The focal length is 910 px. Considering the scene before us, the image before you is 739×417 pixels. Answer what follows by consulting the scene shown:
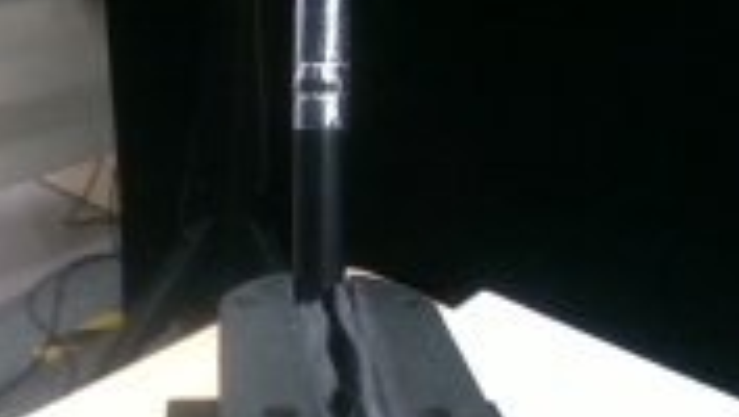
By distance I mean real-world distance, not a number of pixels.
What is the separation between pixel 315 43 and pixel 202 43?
126.3cm

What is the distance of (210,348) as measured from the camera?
0.486m

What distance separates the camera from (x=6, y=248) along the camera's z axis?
186.1 centimetres

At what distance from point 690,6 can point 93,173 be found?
147.6 cm

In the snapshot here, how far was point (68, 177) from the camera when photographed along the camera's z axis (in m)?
2.122

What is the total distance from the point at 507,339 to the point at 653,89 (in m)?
0.563

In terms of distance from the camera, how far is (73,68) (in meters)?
1.640

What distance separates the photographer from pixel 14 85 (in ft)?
5.060

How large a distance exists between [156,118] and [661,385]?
3.327 ft

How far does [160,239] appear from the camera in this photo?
143.7 cm

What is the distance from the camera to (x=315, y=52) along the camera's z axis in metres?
0.106

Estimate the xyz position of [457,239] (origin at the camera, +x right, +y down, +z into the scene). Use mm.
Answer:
(104, 42, 1164)

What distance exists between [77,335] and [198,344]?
1.259 meters

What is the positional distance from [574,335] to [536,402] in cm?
7.3

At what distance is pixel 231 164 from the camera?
1.362 m

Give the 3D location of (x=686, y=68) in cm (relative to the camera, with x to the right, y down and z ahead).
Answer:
(30.2, -13.3, 95.5)

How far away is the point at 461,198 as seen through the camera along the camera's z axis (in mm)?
1145

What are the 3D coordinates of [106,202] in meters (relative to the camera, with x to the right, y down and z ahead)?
(-0.620, -0.015, 2.076)
